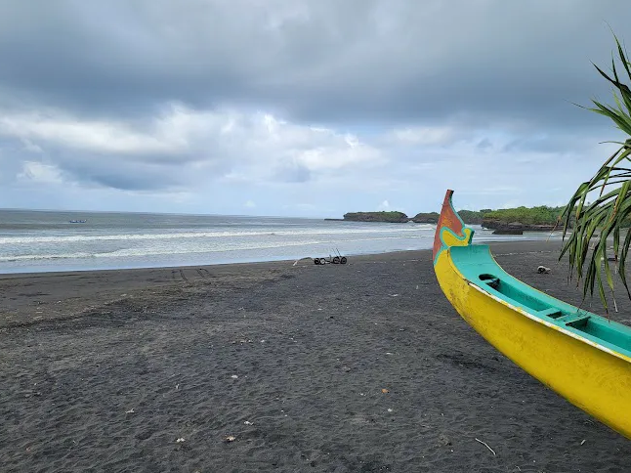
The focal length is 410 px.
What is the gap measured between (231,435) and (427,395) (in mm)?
2143

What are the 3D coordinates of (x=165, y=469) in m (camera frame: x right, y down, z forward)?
(-1.13, 1.76, 3.12)

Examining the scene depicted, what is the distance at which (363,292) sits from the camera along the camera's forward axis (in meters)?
10.5

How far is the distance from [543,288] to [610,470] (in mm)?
8712

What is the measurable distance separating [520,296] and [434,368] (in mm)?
1611

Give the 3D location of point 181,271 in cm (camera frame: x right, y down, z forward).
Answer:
(-499, 129, 1531)

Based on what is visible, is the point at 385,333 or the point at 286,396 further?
the point at 385,333

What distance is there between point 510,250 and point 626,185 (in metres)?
22.2

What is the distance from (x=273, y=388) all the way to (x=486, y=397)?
7.65ft

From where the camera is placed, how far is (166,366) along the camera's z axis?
17.2ft

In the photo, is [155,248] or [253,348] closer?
[253,348]

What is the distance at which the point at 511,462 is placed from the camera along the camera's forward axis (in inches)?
128

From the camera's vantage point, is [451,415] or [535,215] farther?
[535,215]

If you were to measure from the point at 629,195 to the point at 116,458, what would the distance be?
4.38m

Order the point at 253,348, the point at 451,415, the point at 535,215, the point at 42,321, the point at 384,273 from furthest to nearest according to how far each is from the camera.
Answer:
the point at 535,215 → the point at 384,273 → the point at 42,321 → the point at 253,348 → the point at 451,415

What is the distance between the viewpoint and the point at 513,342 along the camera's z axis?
4198 mm

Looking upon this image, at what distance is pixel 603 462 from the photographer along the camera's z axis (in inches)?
129

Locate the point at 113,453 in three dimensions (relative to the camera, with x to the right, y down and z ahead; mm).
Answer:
(-1616, 1743, 3313)

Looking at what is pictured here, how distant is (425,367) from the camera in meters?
5.30

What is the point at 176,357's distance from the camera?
5632 millimetres

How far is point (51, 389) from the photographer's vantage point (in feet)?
14.8

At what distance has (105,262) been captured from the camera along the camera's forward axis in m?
18.4

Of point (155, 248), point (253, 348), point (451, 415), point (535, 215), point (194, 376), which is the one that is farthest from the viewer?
point (535, 215)
